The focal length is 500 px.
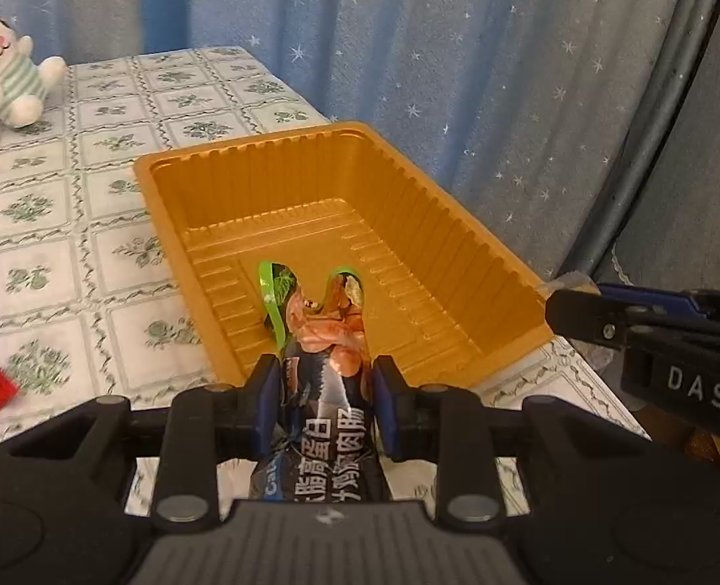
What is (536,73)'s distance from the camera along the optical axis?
99.9cm

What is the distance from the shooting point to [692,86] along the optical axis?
2.839ft

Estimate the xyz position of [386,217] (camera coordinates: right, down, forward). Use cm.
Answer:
(2.2, -6.2, 41.3)

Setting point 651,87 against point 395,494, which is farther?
point 651,87

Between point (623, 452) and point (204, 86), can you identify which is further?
point (204, 86)

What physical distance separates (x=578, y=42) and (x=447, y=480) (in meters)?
1.14

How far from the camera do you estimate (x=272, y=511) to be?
0.06 metres

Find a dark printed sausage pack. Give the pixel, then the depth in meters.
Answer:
[320, 411], 0.133 meters

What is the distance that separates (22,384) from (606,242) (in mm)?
1285

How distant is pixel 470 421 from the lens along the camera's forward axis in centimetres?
9.1

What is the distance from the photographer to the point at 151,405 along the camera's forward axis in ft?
0.90

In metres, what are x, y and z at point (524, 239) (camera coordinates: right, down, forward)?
(0.451, -0.138, 1.306)

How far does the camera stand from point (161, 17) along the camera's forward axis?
67.1 centimetres

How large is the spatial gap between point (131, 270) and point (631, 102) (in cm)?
109.0

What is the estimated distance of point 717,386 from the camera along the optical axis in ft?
0.32

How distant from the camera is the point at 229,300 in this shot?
0.34 metres

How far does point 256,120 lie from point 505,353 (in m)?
0.40

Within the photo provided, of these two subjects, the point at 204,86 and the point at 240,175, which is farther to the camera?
the point at 204,86
